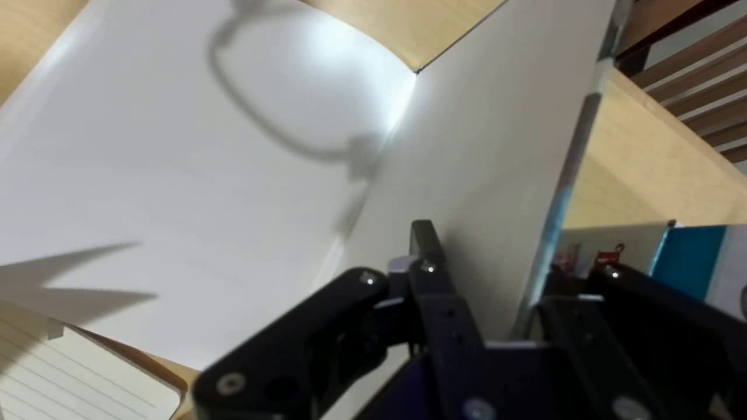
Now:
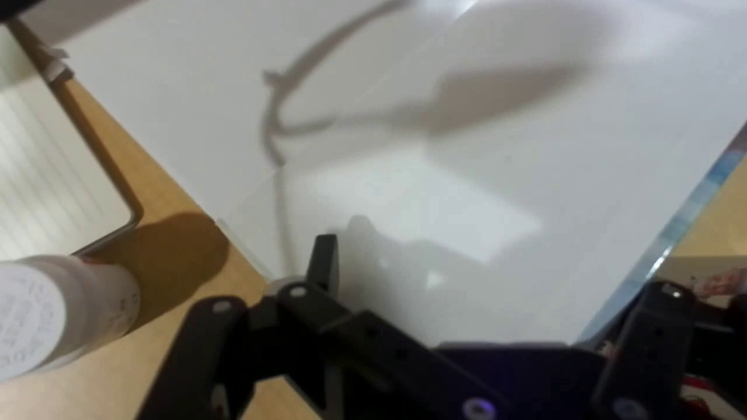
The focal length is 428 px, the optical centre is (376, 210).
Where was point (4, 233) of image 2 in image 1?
out of view
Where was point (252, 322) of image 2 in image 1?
on the gripper
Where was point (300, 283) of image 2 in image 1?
on the gripper
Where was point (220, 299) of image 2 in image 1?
on the gripper
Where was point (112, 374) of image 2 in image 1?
out of view
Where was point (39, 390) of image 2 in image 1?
out of view
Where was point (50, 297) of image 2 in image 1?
out of view
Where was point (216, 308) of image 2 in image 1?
on the gripper
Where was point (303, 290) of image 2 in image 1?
on the gripper
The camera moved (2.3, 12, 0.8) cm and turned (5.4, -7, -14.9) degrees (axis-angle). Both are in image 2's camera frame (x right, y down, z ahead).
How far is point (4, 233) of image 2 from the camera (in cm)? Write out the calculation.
Same point in image 1: out of view, so can't triangulate
Depth ≈ 23.1 cm
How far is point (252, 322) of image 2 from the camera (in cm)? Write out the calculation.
Same point in image 1: it moves with the camera, so can't triangulate
Depth ≈ 11.0 cm
